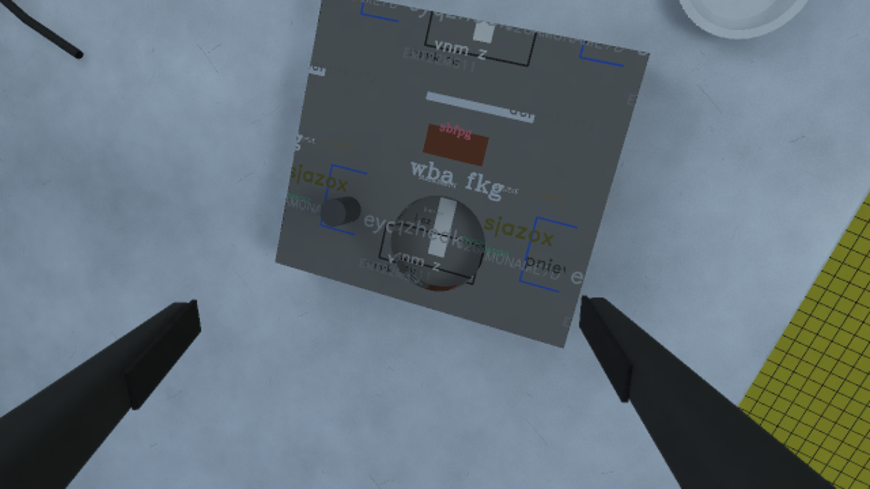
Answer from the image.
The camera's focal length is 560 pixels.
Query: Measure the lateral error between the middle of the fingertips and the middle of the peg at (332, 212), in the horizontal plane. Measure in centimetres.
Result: ~7.4 centimetres
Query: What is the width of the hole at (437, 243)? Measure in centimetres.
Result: ~5.2 centimetres
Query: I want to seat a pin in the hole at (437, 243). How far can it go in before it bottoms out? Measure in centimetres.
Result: ~1.2 centimetres
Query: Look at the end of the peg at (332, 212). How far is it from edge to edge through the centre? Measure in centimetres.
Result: ~1.4 centimetres
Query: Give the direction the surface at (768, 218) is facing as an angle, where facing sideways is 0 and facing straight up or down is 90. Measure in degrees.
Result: ~90 degrees
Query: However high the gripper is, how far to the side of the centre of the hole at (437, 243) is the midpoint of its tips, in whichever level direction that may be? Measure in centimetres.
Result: ~2.2 centimetres
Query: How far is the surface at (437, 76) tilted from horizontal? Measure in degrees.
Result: ~0 degrees
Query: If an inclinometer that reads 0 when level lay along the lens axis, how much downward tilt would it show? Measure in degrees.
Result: ~74 degrees
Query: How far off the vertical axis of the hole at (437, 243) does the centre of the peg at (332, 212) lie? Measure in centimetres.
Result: ~5.3 centimetres
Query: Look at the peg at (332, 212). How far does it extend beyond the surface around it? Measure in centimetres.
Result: ~2.2 centimetres
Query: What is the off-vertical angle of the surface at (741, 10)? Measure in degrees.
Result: ~90 degrees
